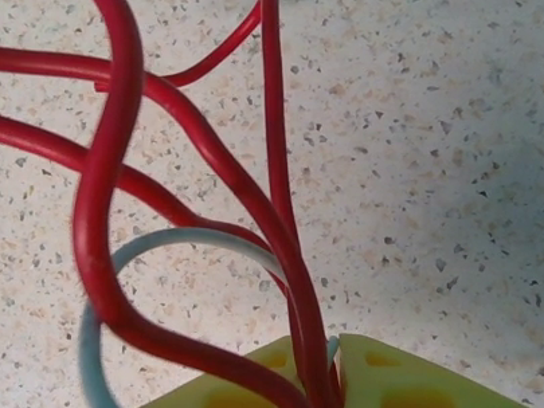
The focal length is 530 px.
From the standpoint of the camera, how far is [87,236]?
0.167ft

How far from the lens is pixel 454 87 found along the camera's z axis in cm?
12.6

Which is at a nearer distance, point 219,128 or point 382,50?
point 382,50

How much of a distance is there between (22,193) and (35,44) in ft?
0.166

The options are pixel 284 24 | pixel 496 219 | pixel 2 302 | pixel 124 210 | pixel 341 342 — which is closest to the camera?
pixel 341 342

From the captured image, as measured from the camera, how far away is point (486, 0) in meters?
0.122

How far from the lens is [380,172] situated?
13.5cm

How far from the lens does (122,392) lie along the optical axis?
0.565 ft

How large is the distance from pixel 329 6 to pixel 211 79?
0.041 meters

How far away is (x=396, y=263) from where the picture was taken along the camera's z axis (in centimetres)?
13.4

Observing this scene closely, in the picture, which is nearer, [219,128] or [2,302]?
[219,128]

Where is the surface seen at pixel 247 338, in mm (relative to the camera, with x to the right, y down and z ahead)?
(-7, 38, 153)

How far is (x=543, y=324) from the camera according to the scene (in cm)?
12.1

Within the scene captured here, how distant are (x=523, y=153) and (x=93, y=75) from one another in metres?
0.097

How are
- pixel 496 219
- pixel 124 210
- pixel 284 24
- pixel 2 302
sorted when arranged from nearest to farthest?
1. pixel 496 219
2. pixel 284 24
3. pixel 124 210
4. pixel 2 302

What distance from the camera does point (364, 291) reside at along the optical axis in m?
0.138

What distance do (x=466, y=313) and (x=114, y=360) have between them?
10.9 centimetres

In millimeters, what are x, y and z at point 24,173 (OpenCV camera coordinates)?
(-83, -11, 185)

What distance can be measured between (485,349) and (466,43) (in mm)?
76

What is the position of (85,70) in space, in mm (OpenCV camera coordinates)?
(-26, -18, 74)

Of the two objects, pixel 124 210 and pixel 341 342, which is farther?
pixel 124 210

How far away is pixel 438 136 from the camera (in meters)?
0.128

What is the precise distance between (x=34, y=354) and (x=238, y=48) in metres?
0.123
